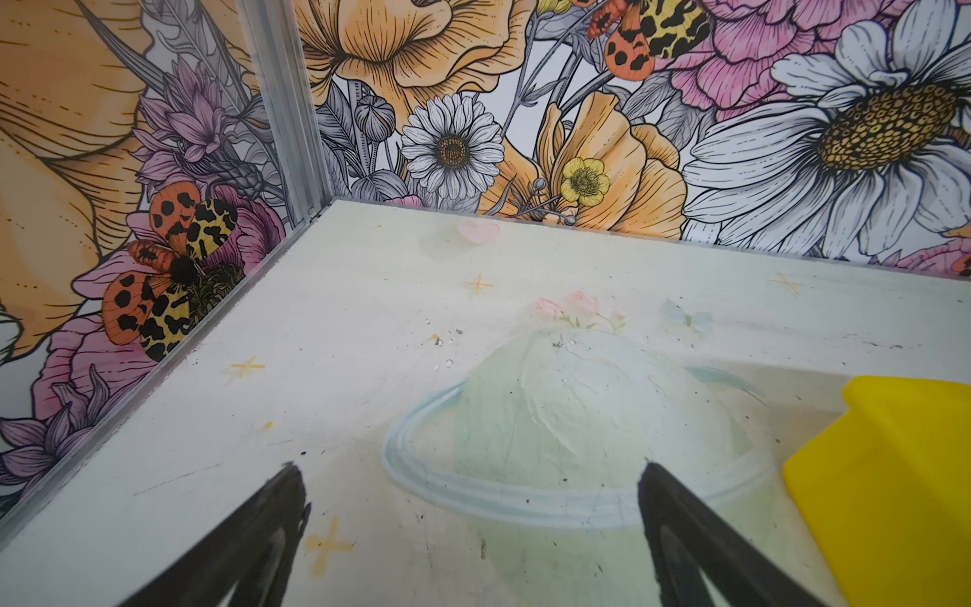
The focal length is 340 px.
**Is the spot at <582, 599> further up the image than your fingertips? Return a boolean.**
false

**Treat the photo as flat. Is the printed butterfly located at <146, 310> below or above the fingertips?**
above

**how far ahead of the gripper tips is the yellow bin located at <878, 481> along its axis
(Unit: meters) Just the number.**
0.04

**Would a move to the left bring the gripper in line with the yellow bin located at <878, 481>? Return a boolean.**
false

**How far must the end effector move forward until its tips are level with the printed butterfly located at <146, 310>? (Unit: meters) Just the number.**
0.19

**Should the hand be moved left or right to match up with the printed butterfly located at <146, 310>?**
left

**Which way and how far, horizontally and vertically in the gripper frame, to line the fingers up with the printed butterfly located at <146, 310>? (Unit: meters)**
0.27 left, 0.05 down

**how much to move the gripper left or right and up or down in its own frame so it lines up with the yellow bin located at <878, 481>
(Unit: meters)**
0.18 right, 0.05 down

